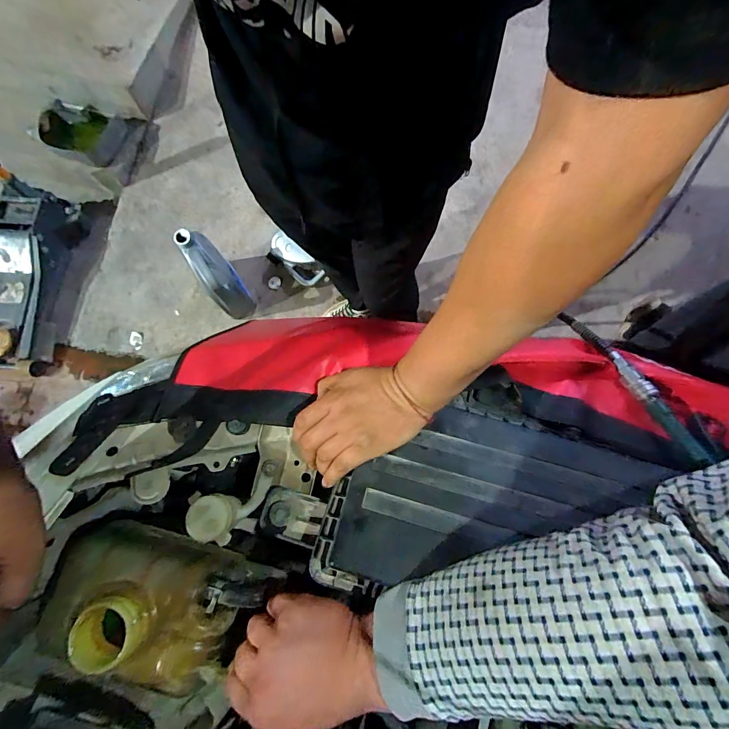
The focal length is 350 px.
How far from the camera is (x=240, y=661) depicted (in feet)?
1.002

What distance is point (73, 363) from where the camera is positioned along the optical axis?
4.214 ft

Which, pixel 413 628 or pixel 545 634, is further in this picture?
pixel 413 628

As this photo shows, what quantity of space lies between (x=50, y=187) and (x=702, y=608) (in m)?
2.012

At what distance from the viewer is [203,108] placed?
4.566 feet

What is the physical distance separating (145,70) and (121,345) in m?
1.034

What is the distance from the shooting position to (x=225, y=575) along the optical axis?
0.340 m

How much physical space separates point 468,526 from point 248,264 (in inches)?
49.40

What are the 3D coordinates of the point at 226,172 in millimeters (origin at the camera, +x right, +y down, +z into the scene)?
(-536, -746, 1363)

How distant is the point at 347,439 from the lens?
34.2 centimetres

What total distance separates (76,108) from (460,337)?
6.624 feet

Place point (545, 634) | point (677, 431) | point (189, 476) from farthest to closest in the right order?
point (189, 476), point (677, 431), point (545, 634)

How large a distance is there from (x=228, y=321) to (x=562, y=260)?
4.177ft

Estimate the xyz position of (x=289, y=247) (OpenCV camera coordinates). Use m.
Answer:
(-0.262, -0.410, 1.228)

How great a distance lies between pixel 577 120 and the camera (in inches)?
6.07

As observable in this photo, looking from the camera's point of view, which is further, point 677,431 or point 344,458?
point 677,431

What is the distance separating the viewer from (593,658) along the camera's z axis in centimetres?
18.0

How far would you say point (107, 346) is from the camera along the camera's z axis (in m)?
1.291

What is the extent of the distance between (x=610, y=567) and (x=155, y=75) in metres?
1.909

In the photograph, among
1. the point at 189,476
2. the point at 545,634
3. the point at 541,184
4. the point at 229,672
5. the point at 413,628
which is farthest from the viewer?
the point at 189,476

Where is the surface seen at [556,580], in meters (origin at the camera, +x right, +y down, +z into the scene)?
(0.113, 0.127, 0.207)

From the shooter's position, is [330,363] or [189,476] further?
[189,476]

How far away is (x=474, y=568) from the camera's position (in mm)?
246
